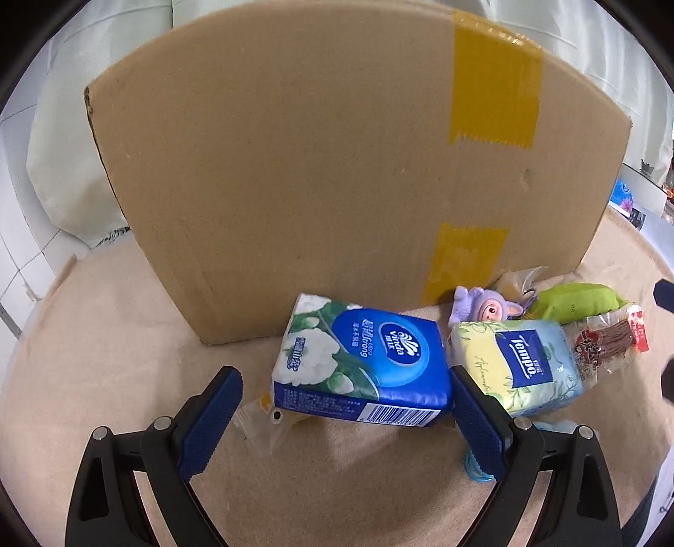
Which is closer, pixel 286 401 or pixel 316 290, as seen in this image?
pixel 286 401

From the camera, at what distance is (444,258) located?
5.02 inches

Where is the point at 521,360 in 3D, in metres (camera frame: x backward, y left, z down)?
(-0.100, -0.086, 0.032)

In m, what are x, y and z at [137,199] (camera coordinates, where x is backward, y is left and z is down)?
(-0.076, 0.084, -0.039)

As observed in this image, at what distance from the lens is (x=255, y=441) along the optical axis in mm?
107

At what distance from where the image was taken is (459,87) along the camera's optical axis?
0.065m

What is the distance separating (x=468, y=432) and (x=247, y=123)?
0.443ft

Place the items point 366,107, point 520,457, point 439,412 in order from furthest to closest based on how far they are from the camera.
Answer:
point 439,412, point 366,107, point 520,457

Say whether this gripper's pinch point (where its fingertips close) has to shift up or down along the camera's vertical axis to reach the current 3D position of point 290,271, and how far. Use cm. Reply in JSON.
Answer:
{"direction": "up", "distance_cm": 4.5}

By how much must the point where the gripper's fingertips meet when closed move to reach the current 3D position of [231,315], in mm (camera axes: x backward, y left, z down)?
(-1, 60, -23)

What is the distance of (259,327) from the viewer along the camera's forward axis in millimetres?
142

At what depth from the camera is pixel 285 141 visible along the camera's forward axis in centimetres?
7.5

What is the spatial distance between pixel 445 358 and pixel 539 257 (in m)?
0.113

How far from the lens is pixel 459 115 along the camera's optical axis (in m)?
0.073

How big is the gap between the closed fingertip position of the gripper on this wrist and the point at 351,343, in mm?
29

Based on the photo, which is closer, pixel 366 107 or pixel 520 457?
pixel 520 457

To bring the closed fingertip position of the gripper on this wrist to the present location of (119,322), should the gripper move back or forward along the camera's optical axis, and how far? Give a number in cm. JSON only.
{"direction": "forward", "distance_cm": 3.2}

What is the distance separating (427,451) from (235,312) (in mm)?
121

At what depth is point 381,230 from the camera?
11.0cm

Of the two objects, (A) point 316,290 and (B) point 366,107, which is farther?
(A) point 316,290

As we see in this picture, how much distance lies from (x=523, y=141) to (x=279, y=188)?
11.0cm

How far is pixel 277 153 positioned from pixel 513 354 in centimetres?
13.3

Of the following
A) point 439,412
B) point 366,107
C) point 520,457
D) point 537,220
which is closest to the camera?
point 520,457

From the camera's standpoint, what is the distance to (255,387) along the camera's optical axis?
12.8 cm

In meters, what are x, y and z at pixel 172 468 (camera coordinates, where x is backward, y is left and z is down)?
(-0.046, 0.045, 0.047)

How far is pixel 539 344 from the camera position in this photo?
0.341ft

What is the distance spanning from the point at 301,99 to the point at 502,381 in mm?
135
